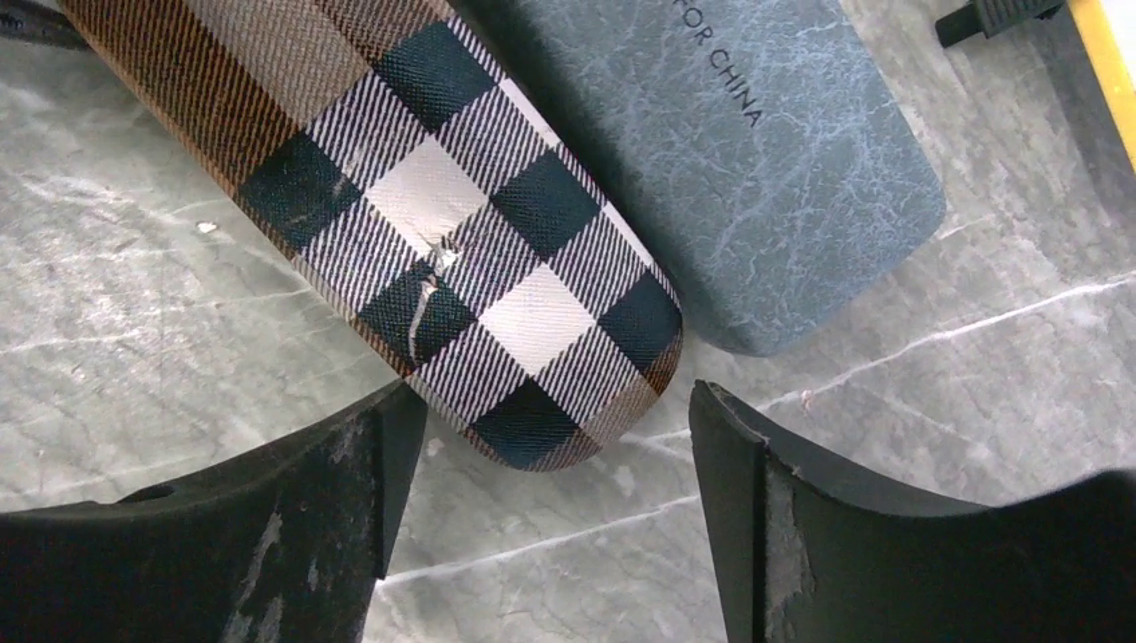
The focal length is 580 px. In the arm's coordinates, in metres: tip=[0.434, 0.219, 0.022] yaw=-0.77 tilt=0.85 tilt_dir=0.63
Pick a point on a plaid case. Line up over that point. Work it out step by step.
Plaid case: pixel (340, 103)
Spot straight below the gripper: (556, 391)
Error right in the picture ≈ -0.046 m
Error up in the picture ≈ 0.061 m
Picture right, in the arm's axes = (cos(yaw), sin(yaw)) = (cos(-0.77), sin(-0.77)) = (0.718, -0.696)
Picture up, in the arm's axes = (-sin(yaw), cos(yaw)) = (0.696, 0.718)
Move = error right × picture right + error up × picture up = -0.046 × (0.718, -0.696) + 0.061 × (0.696, 0.718) = (0.009, 0.076) m
Target = tip + move = (0.434, 0.219) + (0.009, 0.076) = (0.443, 0.295) m
Distance to move = √(0.009² + 0.076²) = 0.077 m
Lined up already (within 0.02 m)? 0.077 ≥ 0.02, so no
